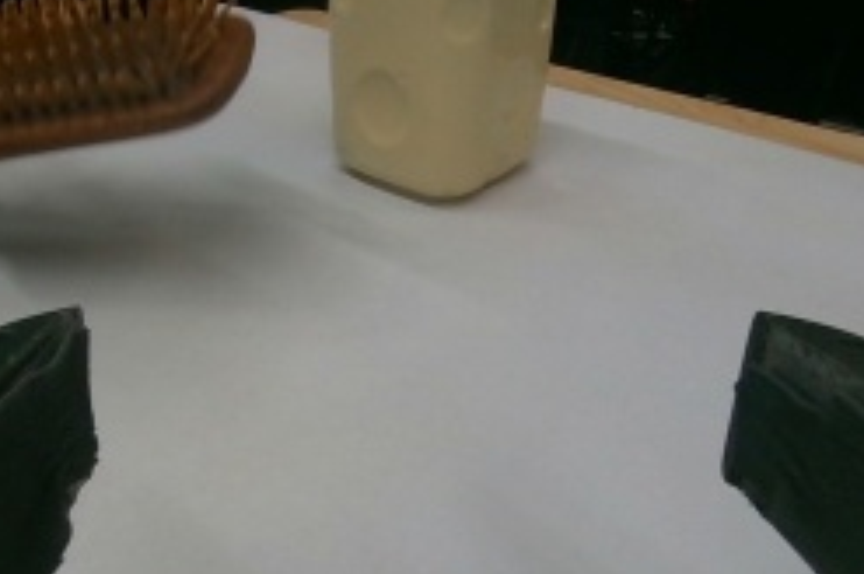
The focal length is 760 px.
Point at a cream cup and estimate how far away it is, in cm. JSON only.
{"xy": [442, 47], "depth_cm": 30.4}
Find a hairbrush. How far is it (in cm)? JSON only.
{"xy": [64, 61], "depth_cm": 26.2}
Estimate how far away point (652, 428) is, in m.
0.227
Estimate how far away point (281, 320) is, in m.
0.280
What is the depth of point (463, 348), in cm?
26.2
